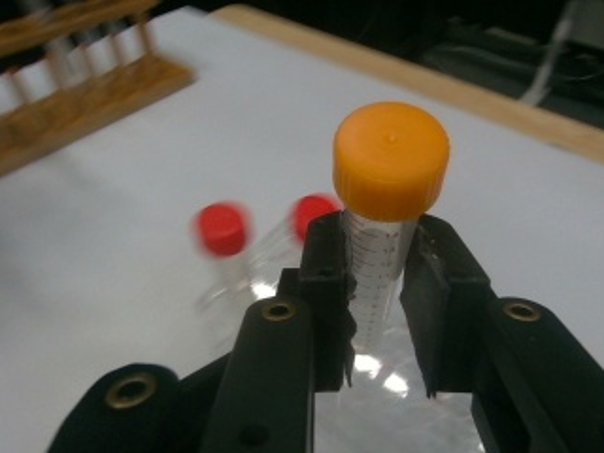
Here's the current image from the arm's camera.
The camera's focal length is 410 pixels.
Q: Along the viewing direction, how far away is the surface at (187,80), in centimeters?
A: Approximately 46.7 cm.
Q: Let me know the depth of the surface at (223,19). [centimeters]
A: Depth: 64.0 cm.
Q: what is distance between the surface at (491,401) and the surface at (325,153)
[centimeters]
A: ~33.1 cm
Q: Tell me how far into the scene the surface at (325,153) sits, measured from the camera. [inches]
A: Its depth is about 15.2 in.
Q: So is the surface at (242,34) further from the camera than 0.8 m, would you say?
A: no
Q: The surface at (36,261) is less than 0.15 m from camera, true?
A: no
